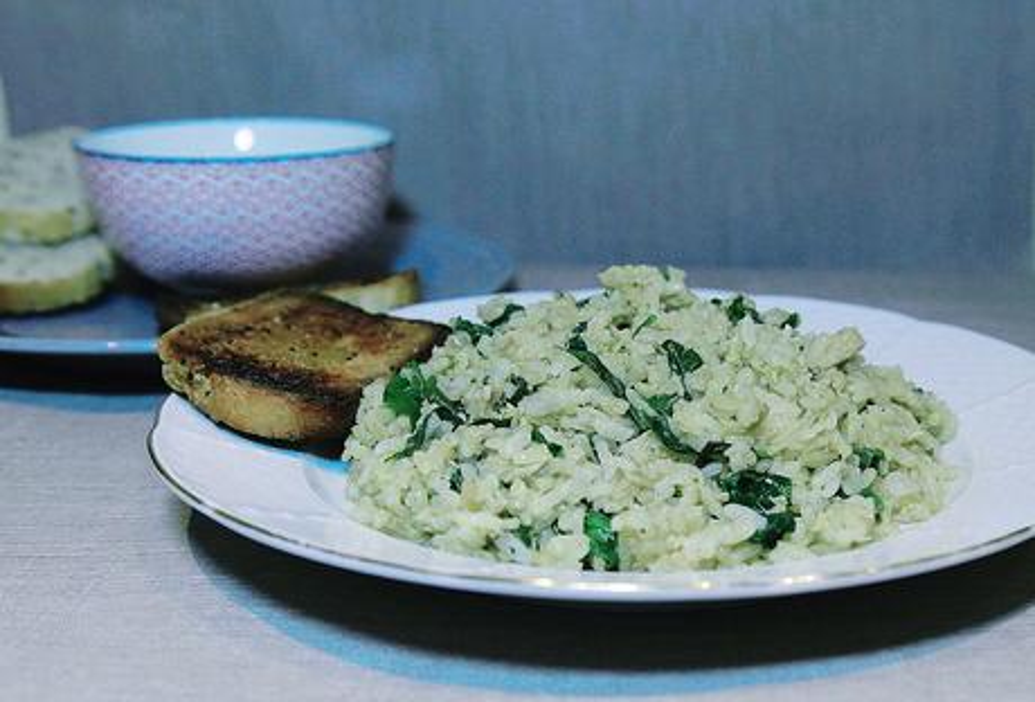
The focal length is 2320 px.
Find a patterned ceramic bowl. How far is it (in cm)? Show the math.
Pixel: (237, 196)
Edge pixels: (93, 201), (390, 190)
Size in the image = sqrt((390 - 93)**2 + (201 - 190)**2) = 297 px
Physical size ~ 11.0 cm
Distance = focal length * physical size / size in the image = 2320 * 11.0 / 297 = 85.9 cm
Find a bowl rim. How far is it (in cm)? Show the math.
Pixel: (244, 158)
Edge pixels: (73, 145), (394, 136)
Size in the image = sqrt((394 - 73)**2 + (145 - 136)**2) = 321 px
Physical size ~ 12.5 cm
Distance = focal length * physical size / size in the image = 2320 * 12.5 / 321 = 90.3 cm
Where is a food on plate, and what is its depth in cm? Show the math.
Pixel: (646, 437)
Edge pixels: (349, 437), (952, 433)
Size in the image = sqrt((952 - 349)**2 + (437 - 433)**2) = 603 px
Physical size ~ 16.4 cm
Distance = focal length * physical size / size in the image = 2320 * 16.4 / 603 = 63.1 cm
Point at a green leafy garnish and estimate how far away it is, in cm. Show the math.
Pixel: (642, 406)
Edge pixels: (568, 340), (705, 464)
Size in the image = sqrt((705 - 568)**2 + (464 - 340)**2) = 185 px
Physical size ~ 5.0 cm
Distance = focal length * physical size / size in the image = 2320 * 5.0 / 185 = 62.7 cm
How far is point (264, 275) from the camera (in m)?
0.874
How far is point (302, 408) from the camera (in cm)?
68.4
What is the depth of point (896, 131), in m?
0.972
